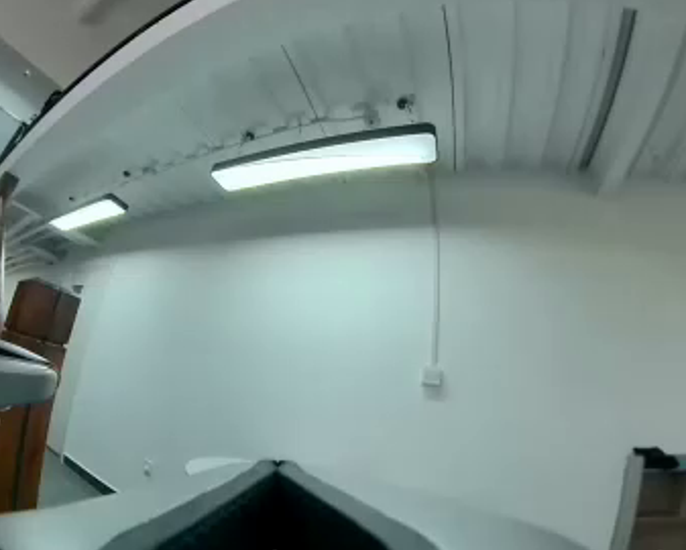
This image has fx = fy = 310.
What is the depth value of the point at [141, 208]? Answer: About 2.54 m.
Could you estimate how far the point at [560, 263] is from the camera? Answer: About 1.50 m.
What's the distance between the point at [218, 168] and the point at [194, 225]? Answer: About 1.03 m.
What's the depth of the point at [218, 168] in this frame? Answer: About 1.56 m.
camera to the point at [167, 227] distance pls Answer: About 2.50 m.
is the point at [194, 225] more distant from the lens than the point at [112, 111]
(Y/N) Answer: Y.
